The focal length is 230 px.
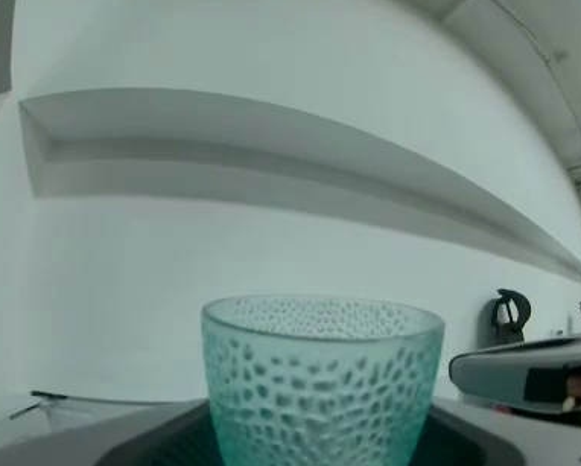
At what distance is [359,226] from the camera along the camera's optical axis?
61.3cm

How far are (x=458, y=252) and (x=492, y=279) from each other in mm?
282

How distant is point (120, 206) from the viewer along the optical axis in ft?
1.492

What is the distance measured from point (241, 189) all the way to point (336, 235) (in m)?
0.258

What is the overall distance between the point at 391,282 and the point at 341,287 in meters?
0.167

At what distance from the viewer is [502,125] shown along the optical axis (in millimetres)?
823

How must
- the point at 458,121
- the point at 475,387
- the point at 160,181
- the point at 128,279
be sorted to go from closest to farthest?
the point at 475,387, the point at 128,279, the point at 160,181, the point at 458,121

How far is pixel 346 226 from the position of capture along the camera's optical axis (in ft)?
1.966

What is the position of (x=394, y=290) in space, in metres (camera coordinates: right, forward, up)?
(0.292, 0.587, -0.153)

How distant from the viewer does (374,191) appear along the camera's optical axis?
66.9 cm

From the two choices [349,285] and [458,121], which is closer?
[349,285]

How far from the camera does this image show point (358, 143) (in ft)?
1.780

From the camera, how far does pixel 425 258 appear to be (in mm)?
660

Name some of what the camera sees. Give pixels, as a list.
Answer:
- cup (320, 399)

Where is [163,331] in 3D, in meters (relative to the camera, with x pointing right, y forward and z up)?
(-0.257, 0.402, -0.182)

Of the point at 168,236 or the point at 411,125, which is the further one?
the point at 411,125

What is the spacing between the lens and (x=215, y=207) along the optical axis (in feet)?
1.680

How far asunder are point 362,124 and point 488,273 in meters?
0.847
